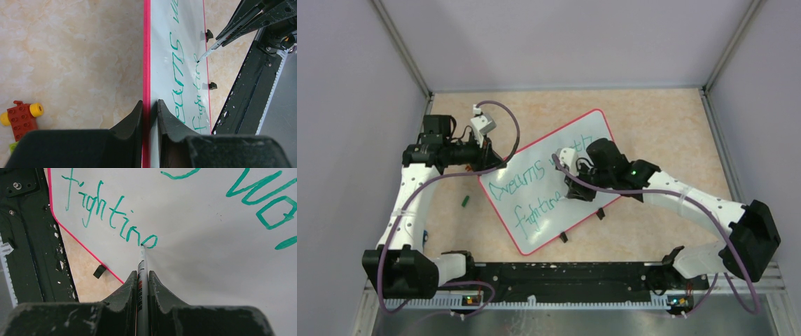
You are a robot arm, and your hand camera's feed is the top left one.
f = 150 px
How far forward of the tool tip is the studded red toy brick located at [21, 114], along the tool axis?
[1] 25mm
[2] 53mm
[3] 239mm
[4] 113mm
2

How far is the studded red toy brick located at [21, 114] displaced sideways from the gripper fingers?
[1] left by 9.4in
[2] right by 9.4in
1

